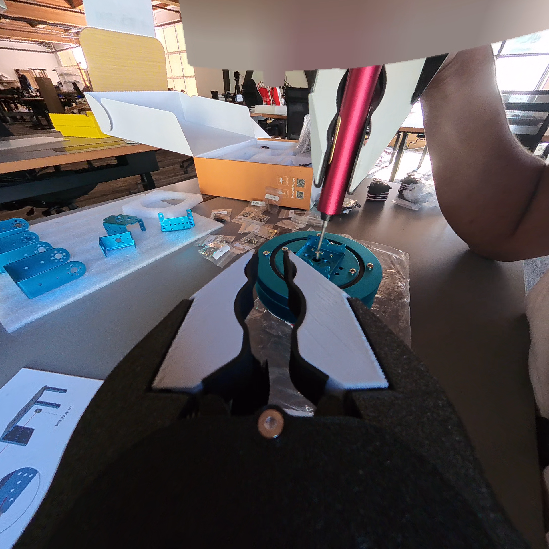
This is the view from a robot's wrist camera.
> What's the depth of the point at [395, 275] in this frame? A rough figure will do.
Roughly 32 cm from the viewpoint.
> Looking at this photo, what's the depth of the point at [120, 29]? A rough figure will do.
Around 90 cm.
> what depth is the point at [501, 384] at
A rough figure will do.
The point at [501, 384] sits about 20 cm away.
> what depth is the point at [543, 453] at
A rough figure will do.
Maybe 17 cm.
